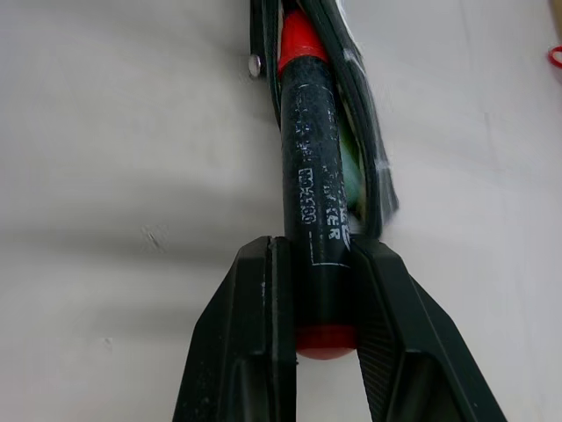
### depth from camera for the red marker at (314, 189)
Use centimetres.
9.3 cm

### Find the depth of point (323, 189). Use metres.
0.094 m

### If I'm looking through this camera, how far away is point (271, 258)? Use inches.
3.1 in

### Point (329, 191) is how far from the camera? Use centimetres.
9.4 cm

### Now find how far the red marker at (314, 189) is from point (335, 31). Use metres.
0.062 m

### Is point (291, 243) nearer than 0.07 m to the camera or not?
Nope

